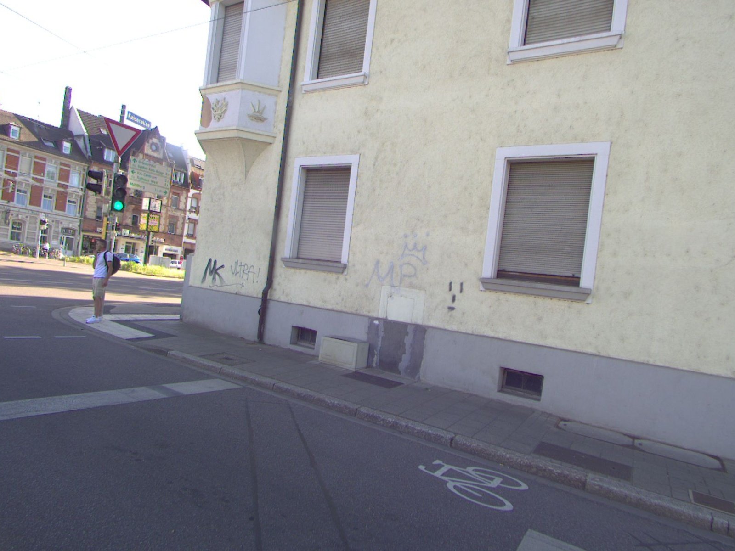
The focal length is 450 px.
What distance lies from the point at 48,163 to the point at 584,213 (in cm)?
6106

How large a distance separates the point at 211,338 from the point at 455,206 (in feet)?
17.6

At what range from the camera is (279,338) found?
345 inches

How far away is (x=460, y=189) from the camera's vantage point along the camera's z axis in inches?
280

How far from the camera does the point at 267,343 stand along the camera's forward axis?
29.4 ft

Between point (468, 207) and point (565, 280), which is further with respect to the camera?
point (468, 207)

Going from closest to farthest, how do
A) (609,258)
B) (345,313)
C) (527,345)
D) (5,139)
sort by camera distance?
(609,258) < (527,345) < (345,313) < (5,139)

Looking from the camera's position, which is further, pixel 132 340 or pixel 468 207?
pixel 132 340

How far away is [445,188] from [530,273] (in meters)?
1.84

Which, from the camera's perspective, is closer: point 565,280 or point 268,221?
point 565,280

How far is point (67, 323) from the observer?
933cm

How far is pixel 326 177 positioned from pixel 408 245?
2.33 metres

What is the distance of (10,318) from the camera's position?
8.86 meters

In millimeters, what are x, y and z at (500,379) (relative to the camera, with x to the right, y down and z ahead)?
(1954, 1468, 6556)

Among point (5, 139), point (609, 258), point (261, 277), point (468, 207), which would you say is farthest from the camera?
point (5, 139)

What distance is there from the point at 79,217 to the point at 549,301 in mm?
61350

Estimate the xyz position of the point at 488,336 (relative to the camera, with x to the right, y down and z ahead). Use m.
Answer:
(1.80, 0.88, 6.70)

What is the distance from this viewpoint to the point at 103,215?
5733 cm

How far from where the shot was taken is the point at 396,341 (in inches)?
293

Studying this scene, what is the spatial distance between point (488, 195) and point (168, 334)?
6612 millimetres

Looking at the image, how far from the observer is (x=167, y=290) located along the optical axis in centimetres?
2211

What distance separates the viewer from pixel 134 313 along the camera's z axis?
37.4 feet

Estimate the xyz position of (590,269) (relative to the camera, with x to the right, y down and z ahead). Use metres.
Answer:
(3.00, -0.08, 6.06)
